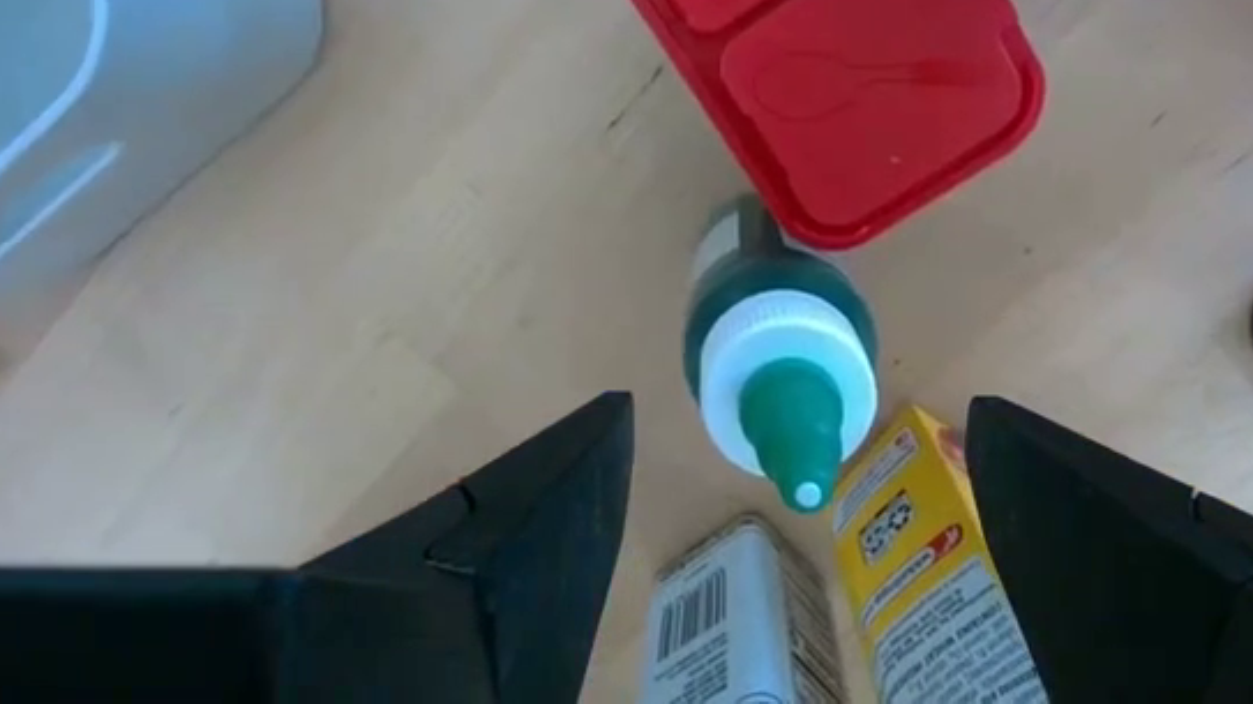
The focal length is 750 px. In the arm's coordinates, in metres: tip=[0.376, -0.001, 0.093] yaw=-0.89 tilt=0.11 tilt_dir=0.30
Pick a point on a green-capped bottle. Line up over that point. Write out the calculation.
Green-capped bottle: pixel (781, 363)
Spot straight below the gripper: (798, 426)
Error right in the image ≈ -0.002 m
Error up in the image ≈ 0.010 m
Image right, in the arm's axes = (cos(yaw), sin(yaw)) = (cos(-0.89), sin(-0.89)) = (0.629, -0.777)
Image up, in the arm's axes = (-sin(yaw), cos(yaw)) = (0.777, 0.629)
Move = error right · image right + error up · image up = -0.002 · (0.629, -0.777) + 0.010 · (0.777, 0.629) = (0.007, 0.008) m
Goal = tip + move = (0.376, -0.001) + (0.007, 0.008) = (0.383, 0.007) m
Distance to move = √(0.007² + 0.008²) = 0.011 m
Lined up to begin with (within 0.02 m)? 0.011 < 0.02, so yes
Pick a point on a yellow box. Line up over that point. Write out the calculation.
Yellow box: pixel (928, 568)
Spot straight below the gripper: (798, 426)
Error right in the image ≈ 0.035 m
Error up in the image ≈ -0.053 m
Image right, in the arm's axes = (cos(yaw), sin(yaw)) = (cos(-0.89), sin(-0.89)) = (0.629, -0.777)
Image up, in the arm's axes = (-sin(yaw), cos(yaw)) = (0.777, 0.629)
Move = error right · image right + error up · image up = 0.035 · (0.629, -0.777) + (-0.053) · (0.777, 0.629) = (-0.019, -0.061) m
Goal = tip + move = (0.376, -0.001) + (-0.019, -0.061) = (0.357, -0.062) m
Distance to move = √((-0.019)² + (-0.061)²) = 0.064 m
Lined up to begin with (within 0.02 m)? 0.064 ≥ 0.02, so no
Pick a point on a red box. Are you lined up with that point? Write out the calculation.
Red box: pixel (827, 40)
Spot straight below the gripper: (798, 426)
Error right in the image ≈ 0.005 m
Error up in the image ≈ 0.055 m
Image right, in the arm's axes = (cos(yaw), sin(yaw)) = (cos(-0.89), sin(-0.89)) = (0.629, -0.777)
Image up, in the arm's axes = (-sin(yaw), cos(yaw)) = (0.777, 0.629)
Move = error right · image right + error up · image up = 0.005 · (0.629, -0.777) + 0.055 · (0.777, 0.629) = (0.046, 0.031) m
Goal = tip + move = (0.376, -0.001) + (0.046, 0.031) = (0.422, 0.030) m
Distance to move = √(0.046² + 0.031²) = 0.055 m
Lined up (within 0.02 m)? 0.055 ≥ 0.02, so no
